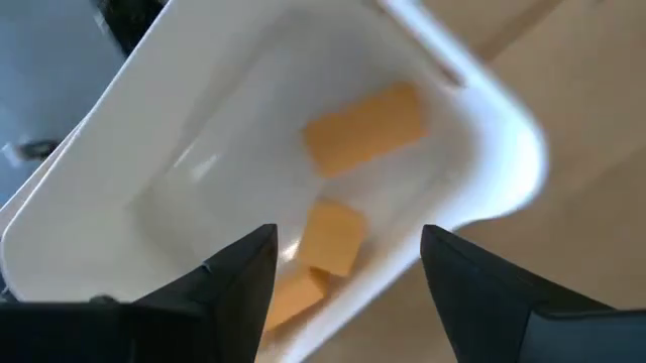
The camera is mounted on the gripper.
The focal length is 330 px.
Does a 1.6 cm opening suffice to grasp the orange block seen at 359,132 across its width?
no

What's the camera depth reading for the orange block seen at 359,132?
around 17.8 cm

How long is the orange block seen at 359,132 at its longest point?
around 6.6 cm

